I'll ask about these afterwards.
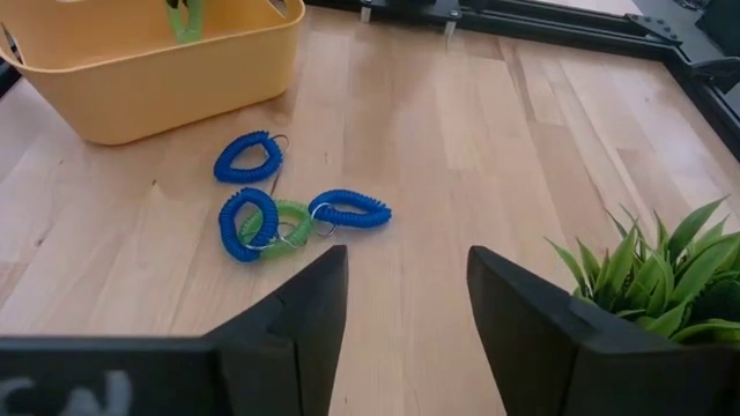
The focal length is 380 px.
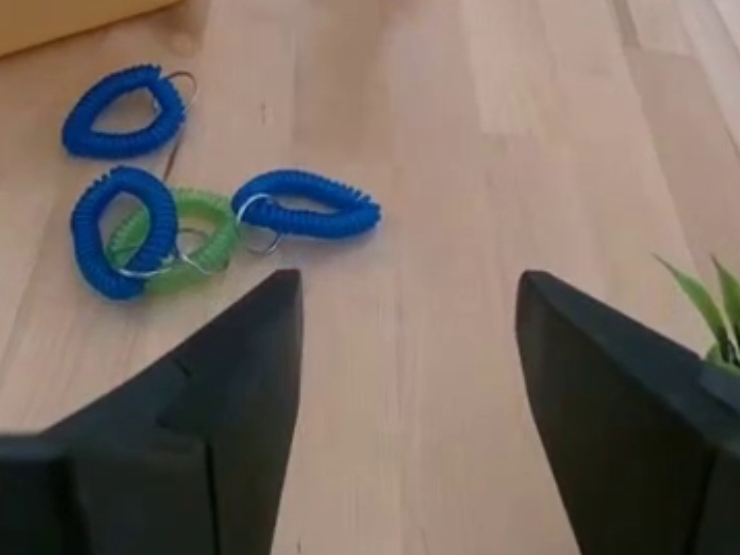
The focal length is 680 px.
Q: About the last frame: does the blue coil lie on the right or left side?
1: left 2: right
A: 1
